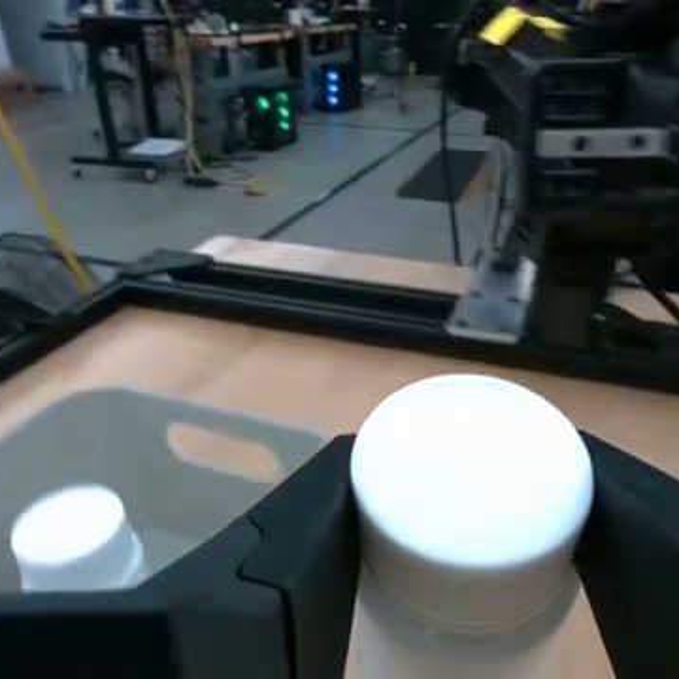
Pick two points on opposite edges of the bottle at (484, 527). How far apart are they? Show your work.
Real size ≈ 3.0 cm
Edge pixels: (361, 527), (581, 527)
Apparent size = 581 - 361 = 220 px
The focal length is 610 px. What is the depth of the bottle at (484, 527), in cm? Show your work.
Depth = focal length * real size / apparent size = 610 * 3.0 / 220 = 8.3 cm
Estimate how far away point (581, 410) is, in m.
0.401
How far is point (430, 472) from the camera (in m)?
0.088
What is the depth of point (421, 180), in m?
3.623
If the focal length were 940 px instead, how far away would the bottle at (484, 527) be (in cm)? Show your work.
Depth = focal length * real size / apparent size = 940 * 3.0 / 220 = 12.8 cm
